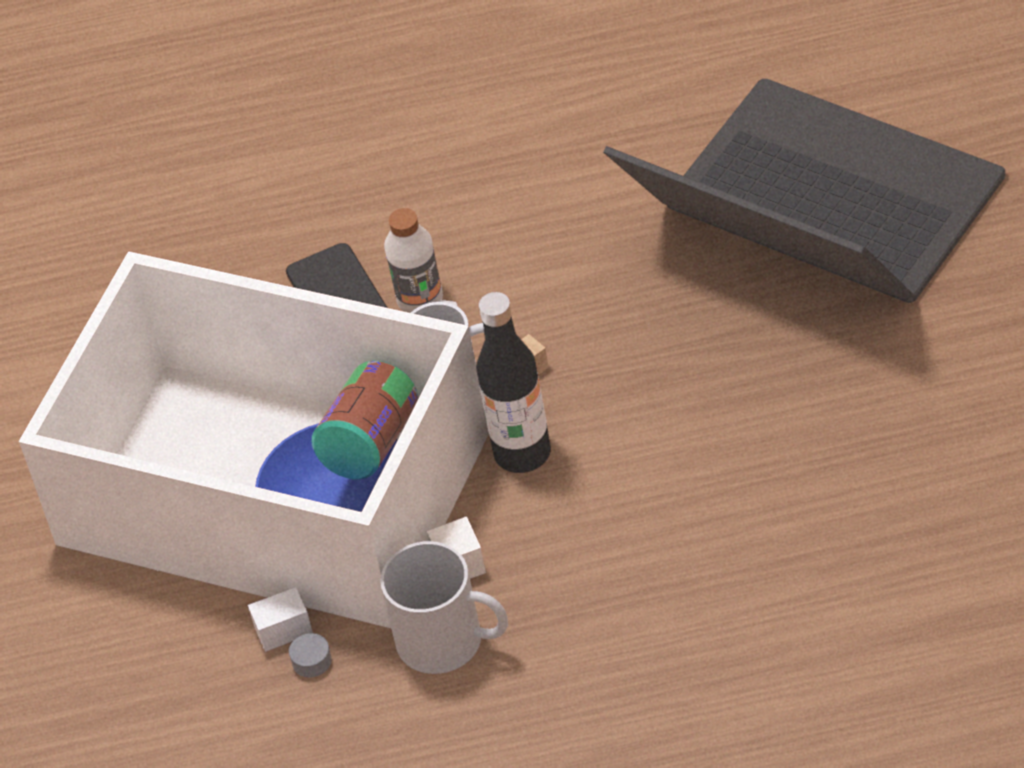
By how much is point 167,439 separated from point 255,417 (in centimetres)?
9.5

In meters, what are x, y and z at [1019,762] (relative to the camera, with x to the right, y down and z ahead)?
(0.479, 0.357, 3.522)

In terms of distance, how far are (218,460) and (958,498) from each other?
765mm

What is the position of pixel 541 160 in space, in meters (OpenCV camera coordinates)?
(0.032, -0.245, 4.095)

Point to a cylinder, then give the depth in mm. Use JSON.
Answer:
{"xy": [310, 655], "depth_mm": 3678}

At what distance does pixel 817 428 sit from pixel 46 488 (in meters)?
0.784

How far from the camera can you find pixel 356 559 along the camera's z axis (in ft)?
11.933

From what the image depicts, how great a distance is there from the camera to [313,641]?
145.20 inches

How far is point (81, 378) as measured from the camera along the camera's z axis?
3778 millimetres

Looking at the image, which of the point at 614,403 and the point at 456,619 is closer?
the point at 456,619

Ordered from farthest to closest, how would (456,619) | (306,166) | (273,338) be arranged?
(306,166) → (273,338) → (456,619)

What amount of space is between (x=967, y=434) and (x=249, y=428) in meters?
0.745

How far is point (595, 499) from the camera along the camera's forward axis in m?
3.785

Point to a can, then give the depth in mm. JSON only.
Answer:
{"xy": [365, 420], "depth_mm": 3723}

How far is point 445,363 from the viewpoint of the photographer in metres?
3.700

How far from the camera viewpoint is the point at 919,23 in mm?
4159

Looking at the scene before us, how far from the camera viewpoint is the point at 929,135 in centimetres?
404.9

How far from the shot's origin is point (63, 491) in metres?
3.745

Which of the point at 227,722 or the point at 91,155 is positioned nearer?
the point at 227,722
